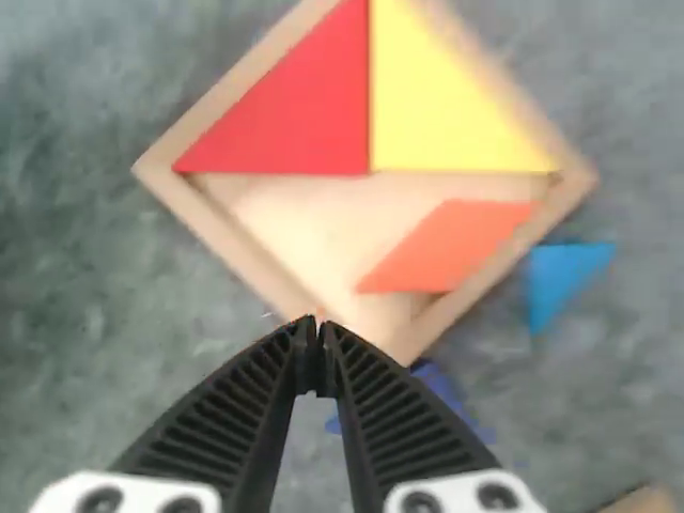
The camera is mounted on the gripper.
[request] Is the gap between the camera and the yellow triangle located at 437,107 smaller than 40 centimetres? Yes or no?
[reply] Yes.
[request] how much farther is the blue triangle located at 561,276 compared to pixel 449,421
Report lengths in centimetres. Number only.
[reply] 9
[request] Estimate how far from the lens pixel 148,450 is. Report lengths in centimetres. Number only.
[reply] 8
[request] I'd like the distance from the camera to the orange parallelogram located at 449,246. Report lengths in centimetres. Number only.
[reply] 19
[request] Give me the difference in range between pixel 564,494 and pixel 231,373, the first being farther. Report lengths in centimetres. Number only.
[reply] 10
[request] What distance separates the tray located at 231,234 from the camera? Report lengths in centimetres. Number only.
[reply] 18
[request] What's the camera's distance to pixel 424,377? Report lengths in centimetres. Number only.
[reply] 19
